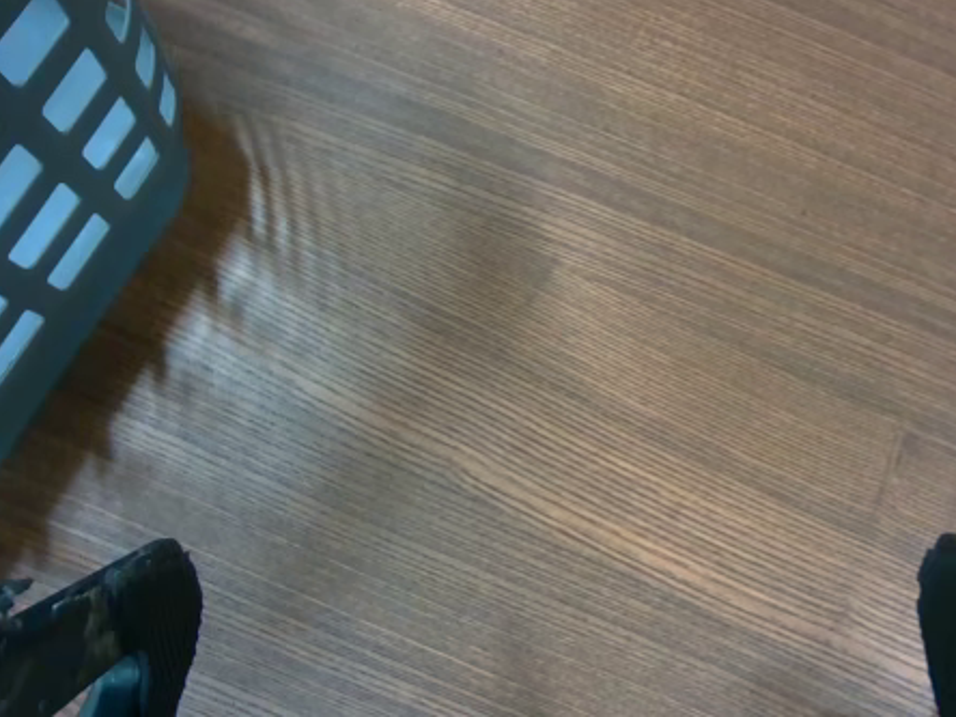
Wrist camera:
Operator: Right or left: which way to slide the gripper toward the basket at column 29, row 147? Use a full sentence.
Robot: To bring the tool in line with the basket at column 29, row 147, nudge it left.
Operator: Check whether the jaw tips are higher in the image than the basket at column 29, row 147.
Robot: No.
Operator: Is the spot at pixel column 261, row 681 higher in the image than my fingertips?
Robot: No.
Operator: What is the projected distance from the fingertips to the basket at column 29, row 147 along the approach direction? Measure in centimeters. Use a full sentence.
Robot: To be level with the basket at column 29, row 147, the gripper must still advance 12 cm.
